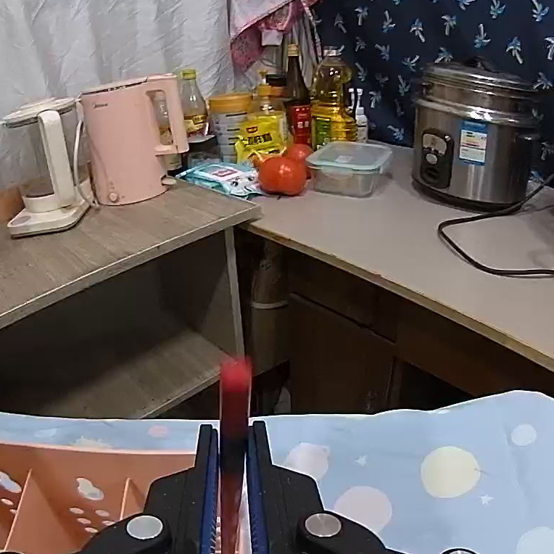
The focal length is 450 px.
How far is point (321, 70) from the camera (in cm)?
85.9
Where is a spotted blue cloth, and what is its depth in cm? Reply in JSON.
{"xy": [510, 477], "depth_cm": 30.7}
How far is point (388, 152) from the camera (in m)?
0.832
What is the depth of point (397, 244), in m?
0.644
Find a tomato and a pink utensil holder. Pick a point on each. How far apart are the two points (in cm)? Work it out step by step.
Tomato: pixel (280, 176), depth ≈ 81.9 cm
Pink utensil holder: pixel (50, 497), depth ≈ 25.0 cm
Gap in the image plane ≈ 44.4 cm
Depth gap = 81.9 - 25.0 = 56.9 cm
Total distance = √(gap in the image plane² + depth gap²) = √(44.4² + 56.9²) = 72.2 cm
